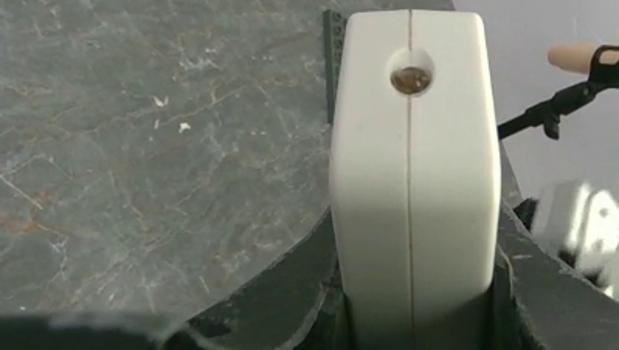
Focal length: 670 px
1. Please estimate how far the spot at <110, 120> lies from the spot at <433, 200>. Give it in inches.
The distance is about 16.5 inches.
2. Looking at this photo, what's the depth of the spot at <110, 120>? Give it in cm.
47.1 centimeters or so.
